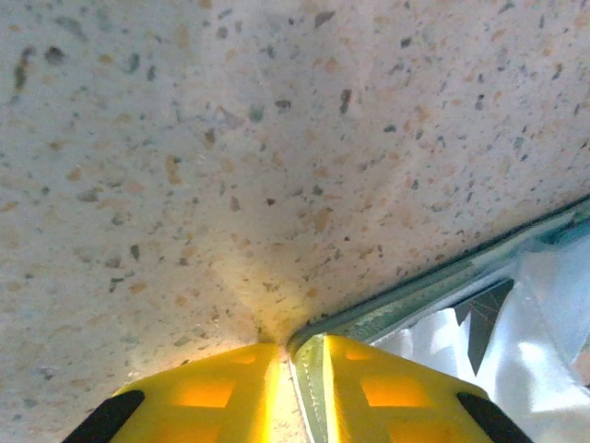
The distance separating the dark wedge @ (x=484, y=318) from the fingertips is 0.061 m.
